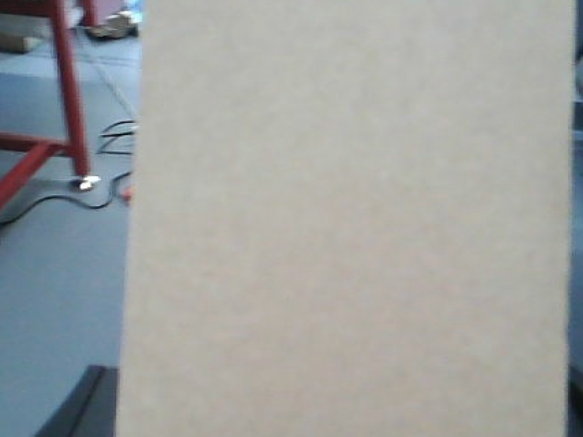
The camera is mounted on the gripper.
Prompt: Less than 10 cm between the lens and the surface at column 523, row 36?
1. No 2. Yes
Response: 2.

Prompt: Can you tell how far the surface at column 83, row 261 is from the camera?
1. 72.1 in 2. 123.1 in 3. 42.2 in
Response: 1.

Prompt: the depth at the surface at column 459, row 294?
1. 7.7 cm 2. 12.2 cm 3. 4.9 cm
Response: 1.

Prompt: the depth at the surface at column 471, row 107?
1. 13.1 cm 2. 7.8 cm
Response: 2.

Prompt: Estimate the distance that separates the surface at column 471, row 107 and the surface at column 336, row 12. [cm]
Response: 1.9 cm

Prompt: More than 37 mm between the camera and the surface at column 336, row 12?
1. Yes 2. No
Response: 1.

